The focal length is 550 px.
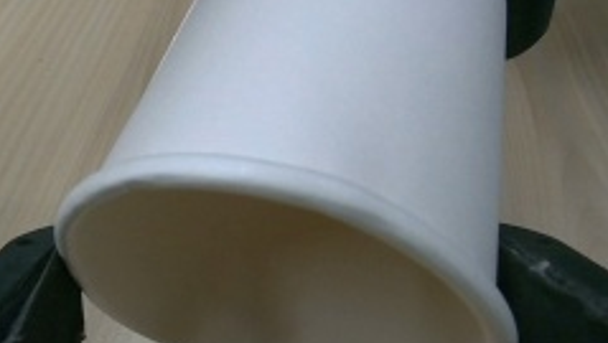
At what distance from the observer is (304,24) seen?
7.3cm

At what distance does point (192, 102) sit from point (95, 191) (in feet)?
0.052

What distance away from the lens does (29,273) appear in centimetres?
7.1

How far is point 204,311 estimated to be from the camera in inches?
3.76

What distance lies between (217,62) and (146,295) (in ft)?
0.138

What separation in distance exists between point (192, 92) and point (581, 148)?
218 millimetres

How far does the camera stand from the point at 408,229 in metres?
0.058

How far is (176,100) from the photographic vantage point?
6.9 cm

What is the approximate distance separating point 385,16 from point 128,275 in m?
0.054

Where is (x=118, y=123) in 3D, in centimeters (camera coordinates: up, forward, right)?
(2.4, 26.4, -9.1)

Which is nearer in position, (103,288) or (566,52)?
(103,288)

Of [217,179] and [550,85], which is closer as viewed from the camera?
[217,179]

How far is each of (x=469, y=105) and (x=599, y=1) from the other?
0.959ft

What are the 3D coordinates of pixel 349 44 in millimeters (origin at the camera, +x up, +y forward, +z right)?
(16, 71, 5)

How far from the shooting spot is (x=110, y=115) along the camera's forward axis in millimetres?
269

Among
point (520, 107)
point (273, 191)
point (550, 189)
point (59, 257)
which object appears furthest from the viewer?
point (520, 107)

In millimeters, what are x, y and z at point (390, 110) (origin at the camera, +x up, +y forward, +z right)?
(7, 66, 10)

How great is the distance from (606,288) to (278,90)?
47 millimetres

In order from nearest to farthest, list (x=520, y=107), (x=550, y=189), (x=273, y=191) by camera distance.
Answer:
(x=273, y=191) < (x=550, y=189) < (x=520, y=107)

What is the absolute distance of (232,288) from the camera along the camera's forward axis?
0.099m

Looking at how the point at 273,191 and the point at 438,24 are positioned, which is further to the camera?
the point at 438,24

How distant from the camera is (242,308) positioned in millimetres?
98

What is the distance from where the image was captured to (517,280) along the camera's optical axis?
0.261 feet
